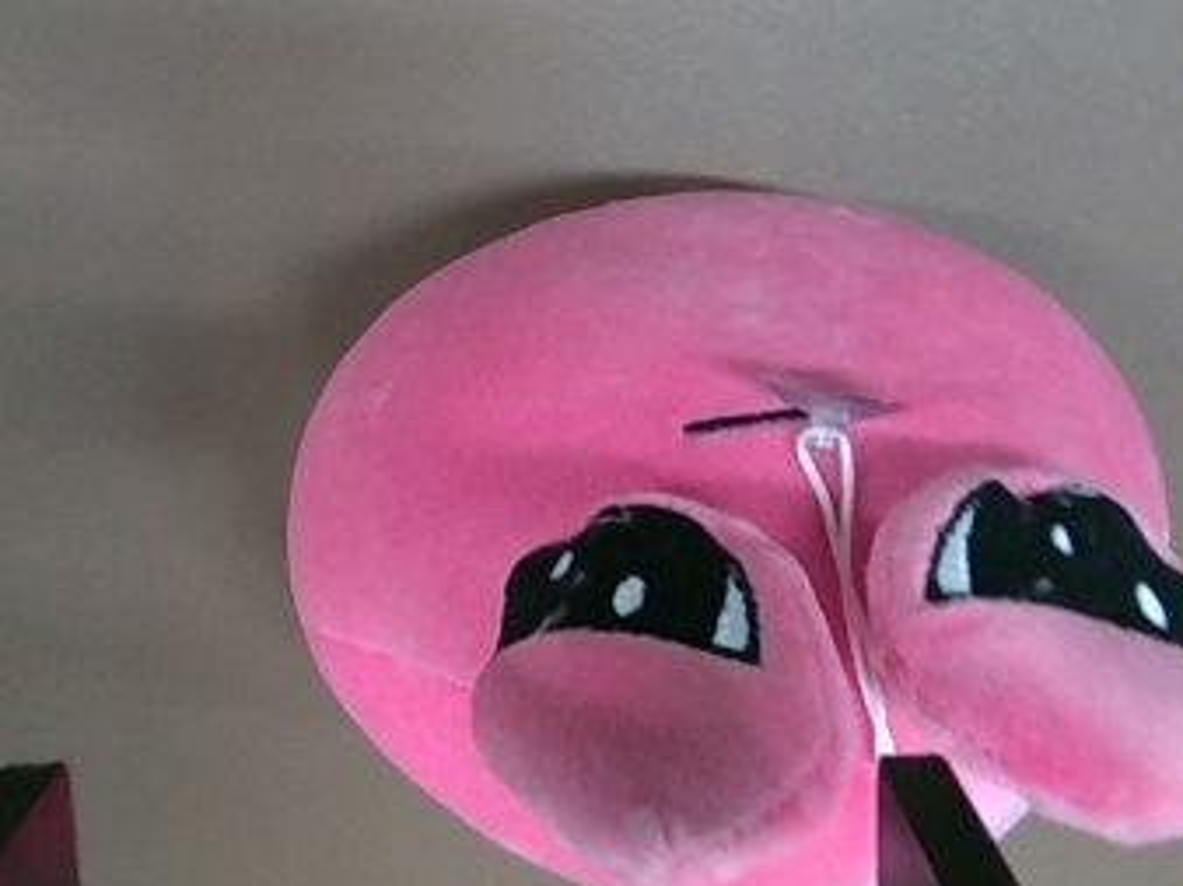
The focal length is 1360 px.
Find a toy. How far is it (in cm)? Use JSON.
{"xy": [705, 499], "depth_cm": 21.3}
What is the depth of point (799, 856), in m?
0.198
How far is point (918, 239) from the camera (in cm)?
28.2
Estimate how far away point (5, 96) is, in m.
0.328
